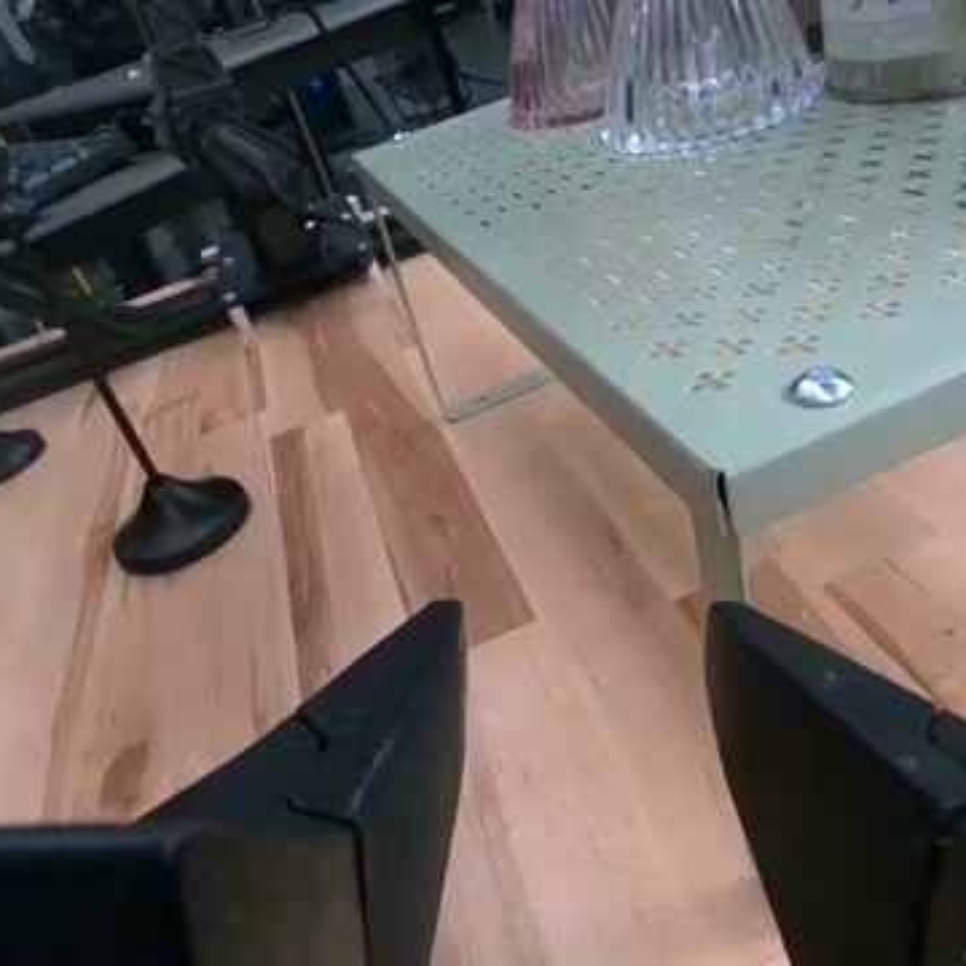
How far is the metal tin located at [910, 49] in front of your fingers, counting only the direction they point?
0.157 metres
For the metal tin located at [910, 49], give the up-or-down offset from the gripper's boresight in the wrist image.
up by 0.084 metres
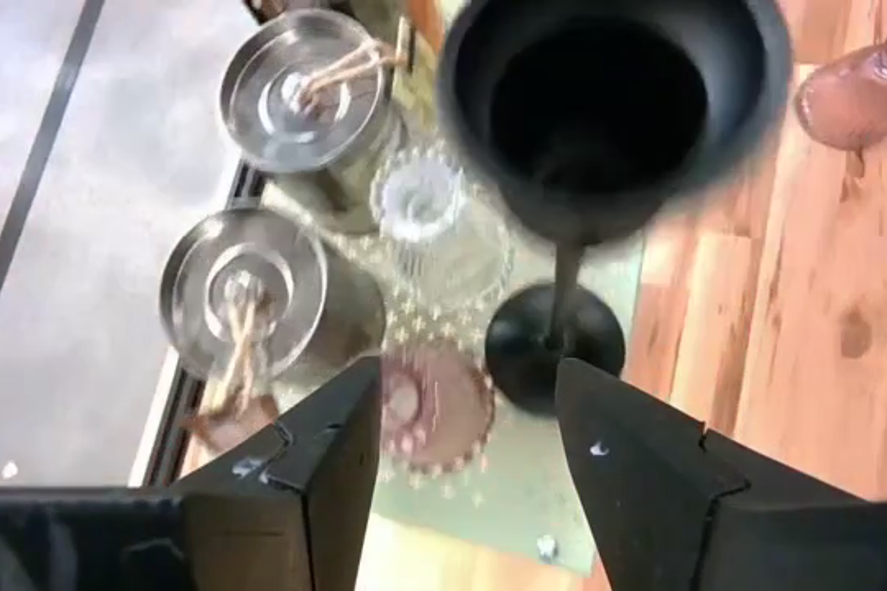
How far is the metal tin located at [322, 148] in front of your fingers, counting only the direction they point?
0.131 metres
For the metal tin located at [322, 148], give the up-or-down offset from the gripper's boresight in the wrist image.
up by 0.040 metres
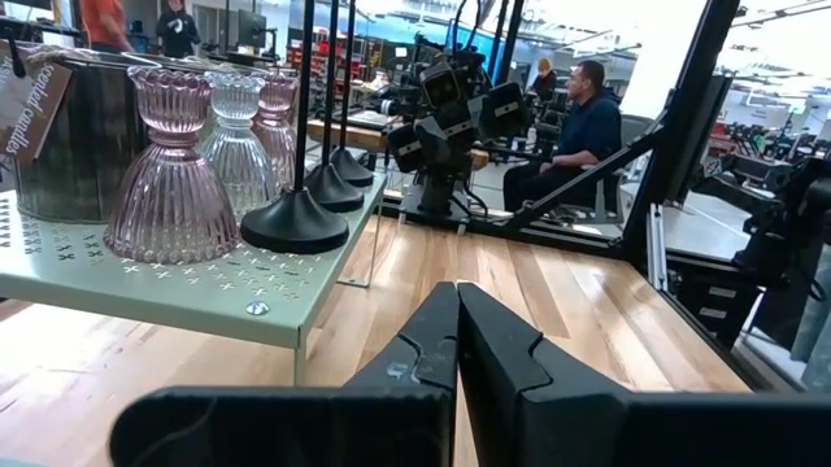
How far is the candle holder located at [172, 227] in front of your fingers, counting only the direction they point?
0.110 metres
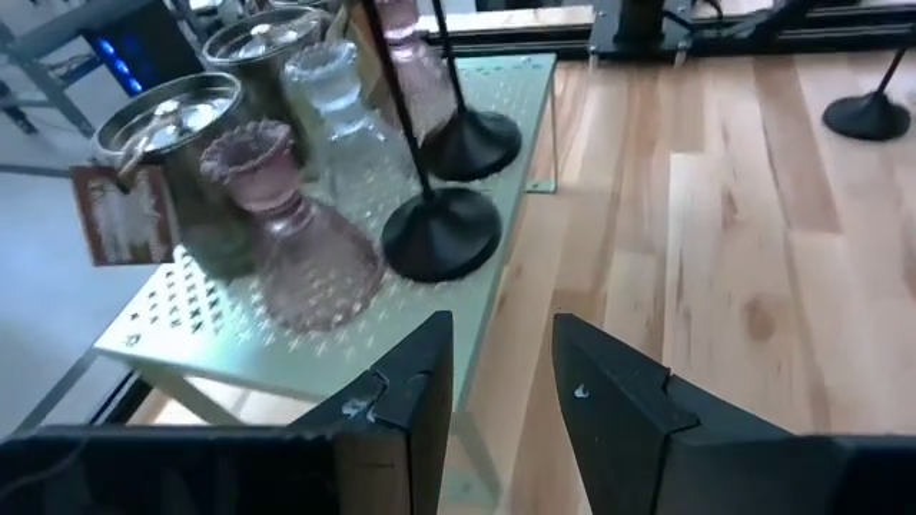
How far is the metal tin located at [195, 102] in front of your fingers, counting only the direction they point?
0.160 metres
